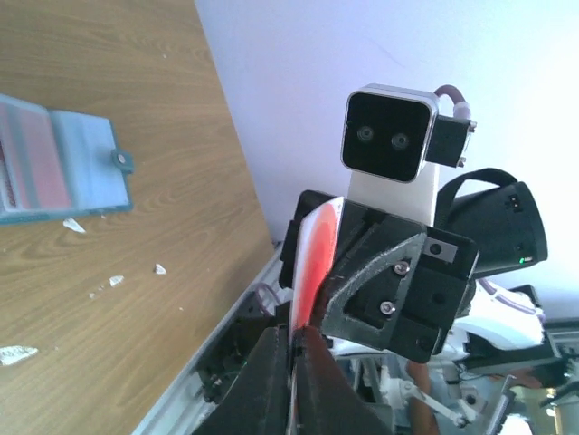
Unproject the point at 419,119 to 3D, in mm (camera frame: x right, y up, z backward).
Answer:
(62, 48, -168)

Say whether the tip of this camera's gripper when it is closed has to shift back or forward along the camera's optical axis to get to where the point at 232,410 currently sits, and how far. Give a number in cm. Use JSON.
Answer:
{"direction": "back", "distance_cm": 3.9}

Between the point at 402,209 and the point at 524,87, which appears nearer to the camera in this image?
the point at 402,209

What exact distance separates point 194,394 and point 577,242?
697 mm

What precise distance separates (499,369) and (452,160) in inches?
15.49

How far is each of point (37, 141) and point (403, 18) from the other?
22.67 inches

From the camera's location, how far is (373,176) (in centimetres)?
19.8

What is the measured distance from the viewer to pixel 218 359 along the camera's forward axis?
1.595 ft

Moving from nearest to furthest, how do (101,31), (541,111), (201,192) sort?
(101,31), (201,192), (541,111)

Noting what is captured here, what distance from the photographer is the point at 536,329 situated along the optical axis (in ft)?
1.34

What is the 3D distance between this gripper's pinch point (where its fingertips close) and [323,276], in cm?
3.3

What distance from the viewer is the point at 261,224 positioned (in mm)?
727

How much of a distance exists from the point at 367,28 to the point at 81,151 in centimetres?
51.3

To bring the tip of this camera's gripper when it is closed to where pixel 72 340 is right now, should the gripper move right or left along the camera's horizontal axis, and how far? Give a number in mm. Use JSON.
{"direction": "left", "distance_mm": 192}

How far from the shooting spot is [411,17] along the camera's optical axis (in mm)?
592

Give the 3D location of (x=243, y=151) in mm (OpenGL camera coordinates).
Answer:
(-94, 147, -753)

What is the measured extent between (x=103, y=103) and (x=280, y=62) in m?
0.38

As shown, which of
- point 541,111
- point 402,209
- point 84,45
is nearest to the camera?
point 402,209

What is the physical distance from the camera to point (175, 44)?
21.85 inches

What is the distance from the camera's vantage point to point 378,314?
0.17 meters

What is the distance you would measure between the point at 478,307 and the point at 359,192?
0.23 metres

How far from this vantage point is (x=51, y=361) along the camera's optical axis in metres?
0.29

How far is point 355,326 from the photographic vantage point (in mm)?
149

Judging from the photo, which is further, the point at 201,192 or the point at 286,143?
the point at 286,143

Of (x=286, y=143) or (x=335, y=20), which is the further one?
(x=286, y=143)

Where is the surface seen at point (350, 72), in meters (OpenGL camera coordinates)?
(0.114, 0.271, -0.648)

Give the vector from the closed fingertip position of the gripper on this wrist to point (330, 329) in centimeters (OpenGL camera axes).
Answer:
(1.5, -0.5, -3.2)
